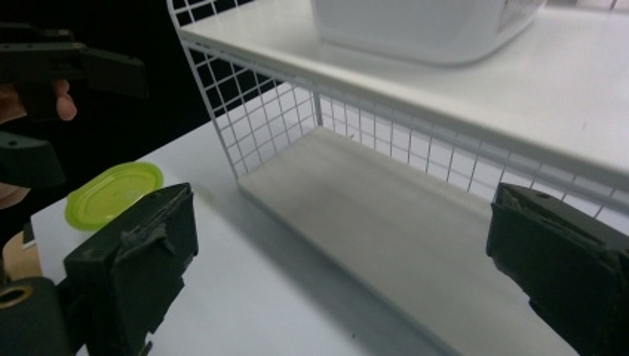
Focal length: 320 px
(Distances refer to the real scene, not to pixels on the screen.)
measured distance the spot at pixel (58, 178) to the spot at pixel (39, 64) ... 0.093 m
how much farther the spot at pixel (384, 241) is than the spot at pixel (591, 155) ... 0.207 m
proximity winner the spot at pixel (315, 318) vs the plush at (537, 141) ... not in view
